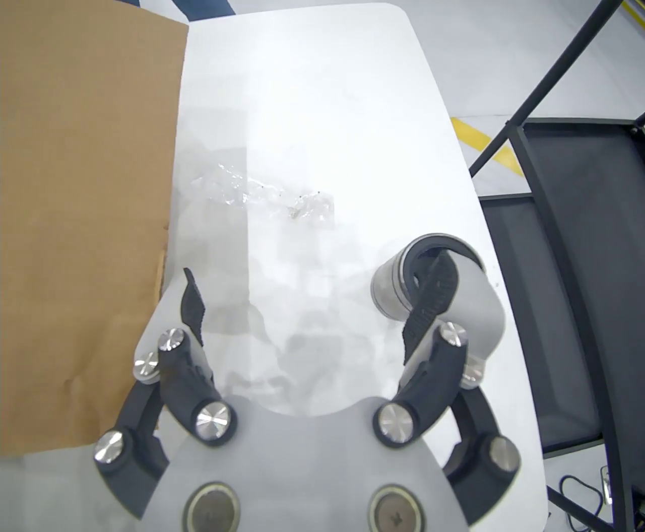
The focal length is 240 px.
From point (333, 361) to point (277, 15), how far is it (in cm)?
42.0

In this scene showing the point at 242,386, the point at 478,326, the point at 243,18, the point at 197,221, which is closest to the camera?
the point at 478,326

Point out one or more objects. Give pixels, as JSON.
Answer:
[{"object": "clear plastic wrap", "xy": [262, 197]}]

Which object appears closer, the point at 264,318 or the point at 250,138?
the point at 264,318

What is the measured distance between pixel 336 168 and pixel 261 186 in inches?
2.91

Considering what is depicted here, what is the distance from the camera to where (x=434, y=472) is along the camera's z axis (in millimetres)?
50

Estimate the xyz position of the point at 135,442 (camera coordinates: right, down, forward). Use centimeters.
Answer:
(-5.0, 5.2, 6.3)

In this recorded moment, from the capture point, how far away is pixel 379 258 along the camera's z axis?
208 millimetres

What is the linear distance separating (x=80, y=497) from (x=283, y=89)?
422 millimetres

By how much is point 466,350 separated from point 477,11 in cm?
208.0

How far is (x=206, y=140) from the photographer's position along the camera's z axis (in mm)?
245

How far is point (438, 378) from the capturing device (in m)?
0.066

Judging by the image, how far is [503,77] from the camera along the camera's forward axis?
1.054 meters

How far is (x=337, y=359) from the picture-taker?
0.190 meters

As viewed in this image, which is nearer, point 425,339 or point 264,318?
point 425,339

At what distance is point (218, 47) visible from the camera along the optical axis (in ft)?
0.926

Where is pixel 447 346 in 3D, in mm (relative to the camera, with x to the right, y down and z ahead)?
(41, 27, 71)

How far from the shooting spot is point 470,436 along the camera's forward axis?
0.068 metres
